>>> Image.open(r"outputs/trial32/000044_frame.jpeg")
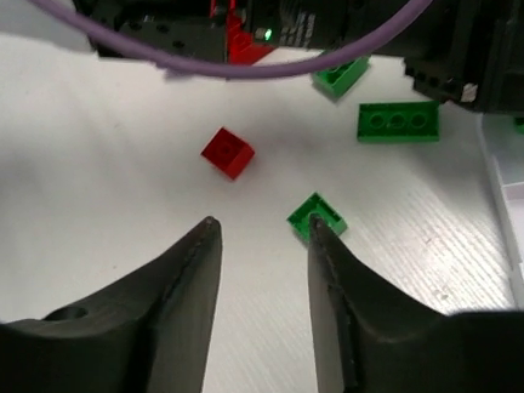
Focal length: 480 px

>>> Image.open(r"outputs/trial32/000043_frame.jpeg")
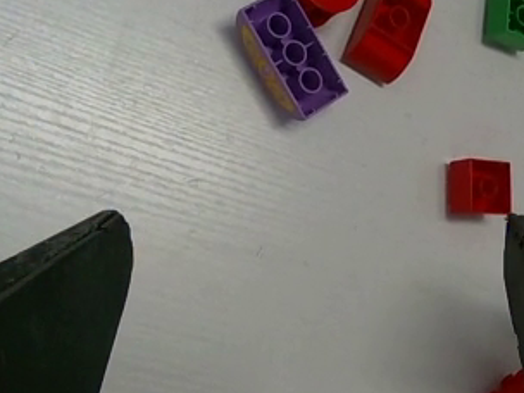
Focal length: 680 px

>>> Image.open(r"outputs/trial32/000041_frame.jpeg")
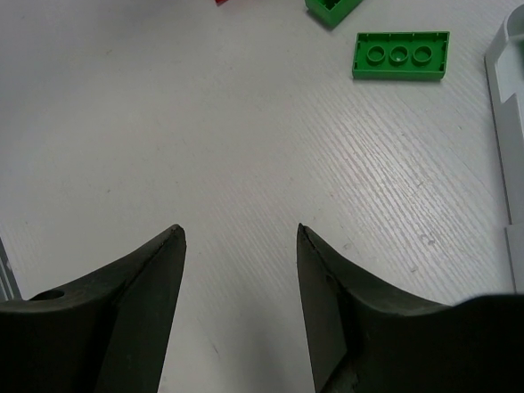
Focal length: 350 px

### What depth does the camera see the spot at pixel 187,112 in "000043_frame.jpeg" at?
34.0 centimetres

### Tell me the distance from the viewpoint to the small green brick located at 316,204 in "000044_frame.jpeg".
36.8 centimetres

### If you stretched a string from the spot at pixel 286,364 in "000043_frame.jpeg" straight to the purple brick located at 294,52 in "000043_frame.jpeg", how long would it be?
16.0 centimetres

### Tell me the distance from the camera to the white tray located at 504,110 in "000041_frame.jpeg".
22.3 centimetres

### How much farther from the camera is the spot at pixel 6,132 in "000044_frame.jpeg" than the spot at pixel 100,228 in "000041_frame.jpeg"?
21.5 centimetres

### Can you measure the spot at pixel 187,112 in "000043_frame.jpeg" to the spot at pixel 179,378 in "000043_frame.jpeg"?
12.8 centimetres

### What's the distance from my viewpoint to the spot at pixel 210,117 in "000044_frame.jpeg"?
44.6 centimetres

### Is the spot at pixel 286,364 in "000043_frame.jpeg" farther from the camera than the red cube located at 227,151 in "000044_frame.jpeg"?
no

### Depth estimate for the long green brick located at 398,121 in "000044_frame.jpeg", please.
37.4 centimetres

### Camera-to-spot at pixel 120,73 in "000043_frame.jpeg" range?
32.9 centimetres

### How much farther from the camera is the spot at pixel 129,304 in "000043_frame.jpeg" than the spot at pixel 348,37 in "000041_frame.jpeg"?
4.6 centimetres

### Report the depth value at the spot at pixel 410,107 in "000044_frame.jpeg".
37.2 centimetres

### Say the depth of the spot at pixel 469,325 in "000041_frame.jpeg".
3.7 centimetres

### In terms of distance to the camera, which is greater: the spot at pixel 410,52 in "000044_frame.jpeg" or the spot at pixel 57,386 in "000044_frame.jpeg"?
the spot at pixel 410,52 in "000044_frame.jpeg"

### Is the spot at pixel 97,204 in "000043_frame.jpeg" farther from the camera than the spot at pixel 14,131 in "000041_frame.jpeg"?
no

